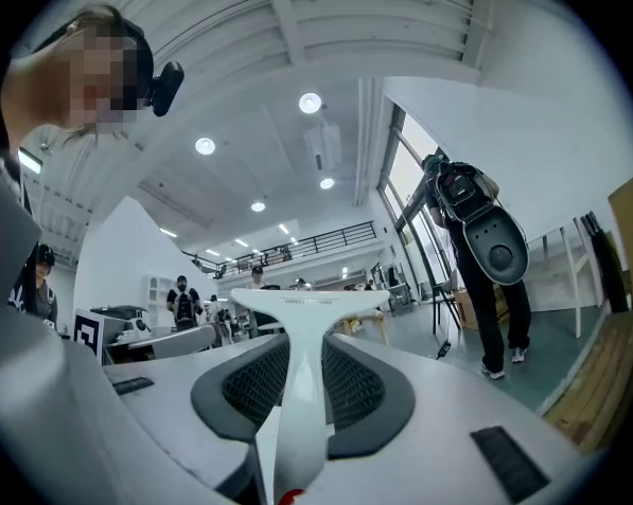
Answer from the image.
- the spot at <383, 281> depth from viewpoint (m): 5.6
- closest to lens, the spot at <390, 123> or the spot at <424, 298>: spot at <390, 123>
- closer: the spot at <450, 247> or the spot at <294, 239>: spot at <450, 247>
- Euclidean the spot at <390, 123>–the spot at <450, 247> (m): 3.4
- the spot at <384, 277> distance from viewpoint (m): 5.6
